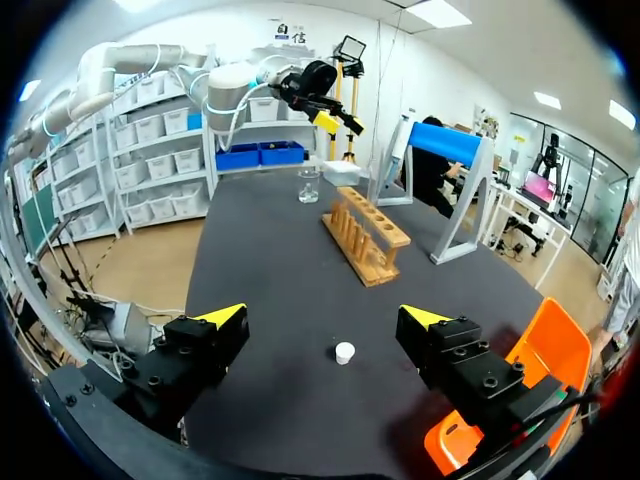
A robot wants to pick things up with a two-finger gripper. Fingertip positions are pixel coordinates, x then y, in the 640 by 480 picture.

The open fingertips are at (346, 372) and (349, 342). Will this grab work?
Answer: Yes

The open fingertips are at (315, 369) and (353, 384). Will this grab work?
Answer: No

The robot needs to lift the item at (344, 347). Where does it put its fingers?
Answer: [[326, 355], [360, 357]]

